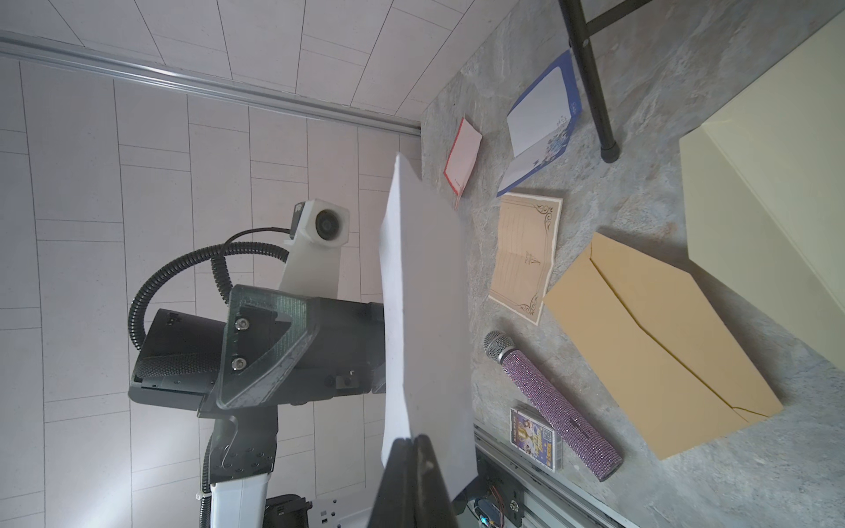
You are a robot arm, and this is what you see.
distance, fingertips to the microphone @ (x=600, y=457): 38.5 centimeters.
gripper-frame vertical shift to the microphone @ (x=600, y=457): 25.4 centimeters down.
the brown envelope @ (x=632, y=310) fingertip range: 36.9 centimeters.
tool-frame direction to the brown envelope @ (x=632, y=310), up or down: Down.
